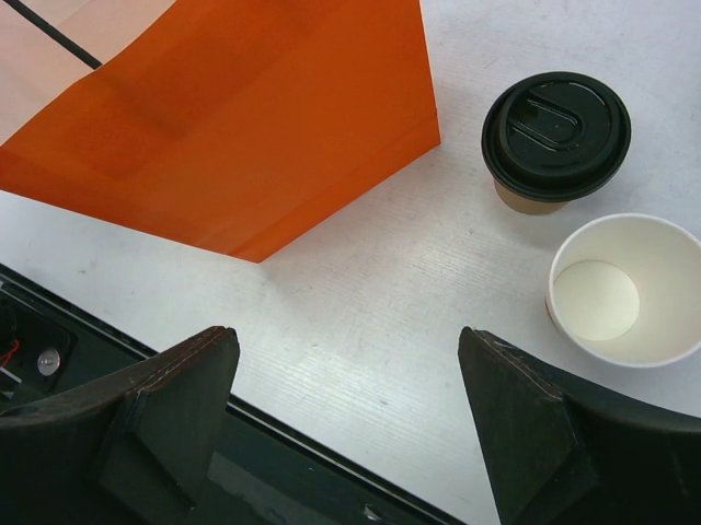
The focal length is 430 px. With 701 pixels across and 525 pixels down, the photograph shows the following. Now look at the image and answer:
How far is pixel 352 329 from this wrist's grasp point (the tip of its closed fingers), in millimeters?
241

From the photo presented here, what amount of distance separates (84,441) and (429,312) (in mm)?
324

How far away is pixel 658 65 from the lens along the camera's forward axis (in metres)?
0.352

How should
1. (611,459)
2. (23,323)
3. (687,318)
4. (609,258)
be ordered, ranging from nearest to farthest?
(611,459), (687,318), (609,258), (23,323)

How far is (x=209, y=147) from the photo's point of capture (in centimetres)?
22.7

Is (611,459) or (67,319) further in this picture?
(67,319)

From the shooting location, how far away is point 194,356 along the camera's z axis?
0.111 m

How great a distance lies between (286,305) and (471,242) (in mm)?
178

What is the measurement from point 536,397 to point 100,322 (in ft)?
1.602

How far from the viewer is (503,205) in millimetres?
368

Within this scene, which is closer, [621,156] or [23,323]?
[621,156]

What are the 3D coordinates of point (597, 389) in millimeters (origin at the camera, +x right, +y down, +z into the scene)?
(51, 26, 87)

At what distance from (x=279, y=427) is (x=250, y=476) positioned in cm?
5.3

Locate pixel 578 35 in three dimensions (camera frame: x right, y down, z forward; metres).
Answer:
(0.202, -0.198, 0.373)

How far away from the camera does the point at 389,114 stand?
0.974ft

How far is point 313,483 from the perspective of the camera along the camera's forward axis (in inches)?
14.76

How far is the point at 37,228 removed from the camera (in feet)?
1.669

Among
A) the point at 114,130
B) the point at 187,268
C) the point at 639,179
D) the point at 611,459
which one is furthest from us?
the point at 187,268

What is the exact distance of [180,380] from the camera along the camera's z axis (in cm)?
10.2

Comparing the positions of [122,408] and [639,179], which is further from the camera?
[639,179]

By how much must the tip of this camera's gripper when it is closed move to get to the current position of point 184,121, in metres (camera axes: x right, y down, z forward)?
(-0.074, -0.084, 0.053)

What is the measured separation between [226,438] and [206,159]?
282 millimetres

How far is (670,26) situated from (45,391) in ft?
2.265

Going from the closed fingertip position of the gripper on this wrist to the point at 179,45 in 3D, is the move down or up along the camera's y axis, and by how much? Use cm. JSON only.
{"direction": "up", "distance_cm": 10.3}

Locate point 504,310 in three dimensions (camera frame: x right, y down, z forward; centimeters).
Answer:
(12.9, 4.1, 35.4)

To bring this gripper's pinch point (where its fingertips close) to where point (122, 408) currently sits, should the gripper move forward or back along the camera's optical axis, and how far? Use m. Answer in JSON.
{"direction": "back", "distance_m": 0.072}

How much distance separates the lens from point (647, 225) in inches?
9.75
